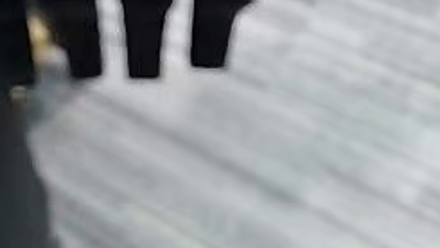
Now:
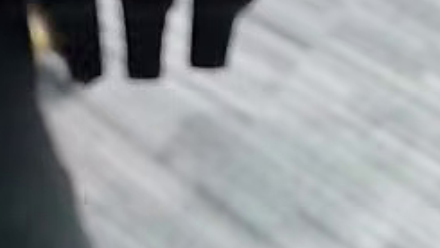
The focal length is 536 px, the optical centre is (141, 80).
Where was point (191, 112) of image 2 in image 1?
[204, 87]
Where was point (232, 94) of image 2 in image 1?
[243, 62]
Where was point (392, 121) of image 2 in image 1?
[412, 63]
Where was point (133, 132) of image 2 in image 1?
[148, 115]
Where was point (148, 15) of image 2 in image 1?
on the gripper
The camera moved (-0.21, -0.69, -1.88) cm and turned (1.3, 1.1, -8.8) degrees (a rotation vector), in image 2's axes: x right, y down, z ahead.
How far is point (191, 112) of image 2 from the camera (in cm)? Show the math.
Match in image 1: (204, 87)
Lens distortion: small
Corrected for the turn = (204, 87) rotated by (-1.3, -1.1, 8.8) degrees = (191, 108)
Parallax in y = 108 − 112 = -4 px, too small to triangulate
Depth ≈ 63.5 cm
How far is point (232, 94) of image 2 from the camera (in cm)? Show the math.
Match in image 1: (243, 62)
Lens distortion: small
Corrected for the turn = (243, 62) rotated by (-1.3, -1.1, 8.8) degrees = (233, 89)
Parallax in y = 89 − 94 = -5 px, too small to triangulate
Depth ≈ 63.4 cm
